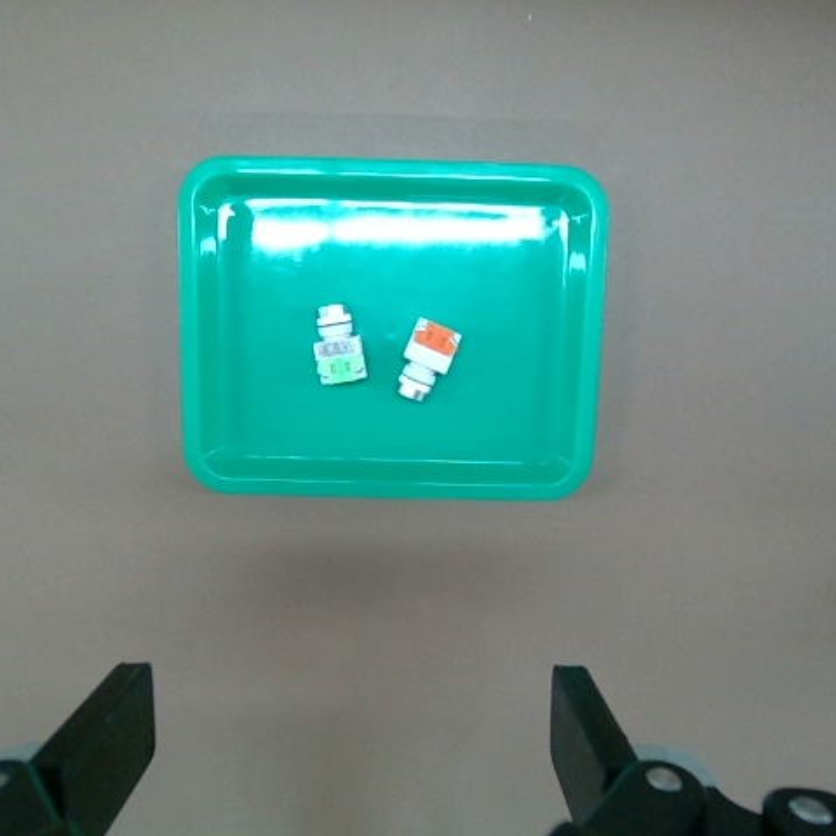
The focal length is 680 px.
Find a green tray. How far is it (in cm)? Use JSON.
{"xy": [479, 248], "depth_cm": 55.1}
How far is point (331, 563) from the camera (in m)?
0.590
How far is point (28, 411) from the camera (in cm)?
56.7
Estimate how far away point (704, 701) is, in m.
0.614
